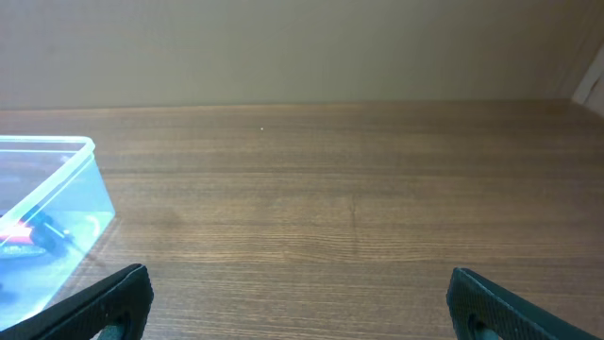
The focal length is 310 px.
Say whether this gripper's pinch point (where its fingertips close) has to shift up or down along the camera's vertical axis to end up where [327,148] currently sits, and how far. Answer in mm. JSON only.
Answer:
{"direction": "up", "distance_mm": 66}

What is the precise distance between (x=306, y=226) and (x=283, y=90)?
0.349m

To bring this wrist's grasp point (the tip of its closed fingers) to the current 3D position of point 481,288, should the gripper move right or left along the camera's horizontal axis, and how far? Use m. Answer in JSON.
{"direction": "right", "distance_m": 0.047}

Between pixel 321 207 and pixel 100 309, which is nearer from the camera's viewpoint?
pixel 100 309

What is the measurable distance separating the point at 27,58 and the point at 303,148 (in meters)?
0.545

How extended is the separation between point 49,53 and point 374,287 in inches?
26.70

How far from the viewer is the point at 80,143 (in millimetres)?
312

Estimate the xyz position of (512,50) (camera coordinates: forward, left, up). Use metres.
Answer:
(0.571, -0.402, 0.223)

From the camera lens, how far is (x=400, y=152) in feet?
1.522

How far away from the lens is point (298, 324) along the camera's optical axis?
25.2cm

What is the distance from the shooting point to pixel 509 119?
0.551 metres

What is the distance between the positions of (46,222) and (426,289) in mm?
336

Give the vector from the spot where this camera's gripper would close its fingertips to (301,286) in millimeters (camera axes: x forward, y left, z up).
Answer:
(186, -2, -73)

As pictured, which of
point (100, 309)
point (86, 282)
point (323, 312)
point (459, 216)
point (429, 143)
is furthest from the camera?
point (429, 143)

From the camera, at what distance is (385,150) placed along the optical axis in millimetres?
470

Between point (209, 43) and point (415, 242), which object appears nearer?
point (415, 242)

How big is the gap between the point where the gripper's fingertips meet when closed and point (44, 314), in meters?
0.062

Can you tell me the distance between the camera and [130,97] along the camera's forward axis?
61.1 cm

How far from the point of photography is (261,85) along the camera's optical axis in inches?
23.73

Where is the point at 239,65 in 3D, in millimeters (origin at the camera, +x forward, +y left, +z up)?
(579, 114, 195)

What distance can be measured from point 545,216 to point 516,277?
0.110m

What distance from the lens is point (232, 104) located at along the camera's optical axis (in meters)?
0.623

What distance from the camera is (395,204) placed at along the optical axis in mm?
369

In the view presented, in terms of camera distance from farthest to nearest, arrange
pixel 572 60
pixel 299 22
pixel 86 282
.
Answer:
pixel 572 60 > pixel 299 22 > pixel 86 282

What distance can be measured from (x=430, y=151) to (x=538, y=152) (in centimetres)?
16.1

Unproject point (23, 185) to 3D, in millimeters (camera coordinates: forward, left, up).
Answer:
(359, 327, -20)

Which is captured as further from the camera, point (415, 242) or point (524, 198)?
point (524, 198)
